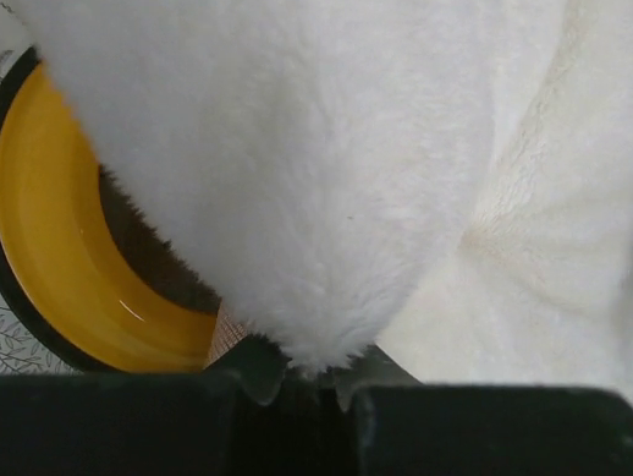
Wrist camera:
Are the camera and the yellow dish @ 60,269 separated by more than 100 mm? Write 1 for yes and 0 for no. 1
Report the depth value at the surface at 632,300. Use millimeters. Close to 257 mm.
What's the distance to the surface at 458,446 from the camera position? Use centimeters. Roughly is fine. About 4 cm.
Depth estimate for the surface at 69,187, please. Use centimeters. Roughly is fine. Close to 20 cm.
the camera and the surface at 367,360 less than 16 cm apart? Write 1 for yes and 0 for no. 1
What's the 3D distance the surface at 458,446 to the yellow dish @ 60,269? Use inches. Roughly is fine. Looks like 8 in.
